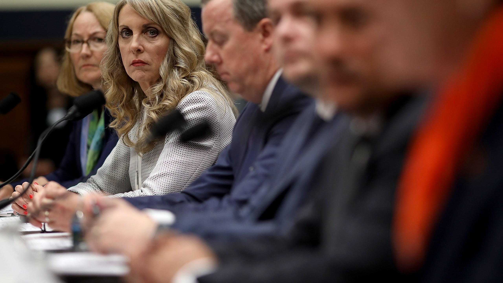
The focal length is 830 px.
The actual distance between the dark blazer at pixel (238, 157) and the green patterned scarf at pixel (95, 139) is close to 0.82m.
Measured from the camera, the eyeglasses at pixel (90, 42) is 2.51m away.
Taking depth into account, pixel (380, 147) and the black microphone windscreen at pixel (85, 105) are 0.80m apart.
The straight-line distance between the eyeglasses at pixel (90, 42) and pixel (157, 32) is 0.50m.
A string stretched from pixel (499, 95) to pixel (394, 34) would measure 0.15m.
The camera sees pixel (499, 95) at a depth of 0.96m.
The dark blazer at pixel (238, 157) is at a depth of 1.69m.
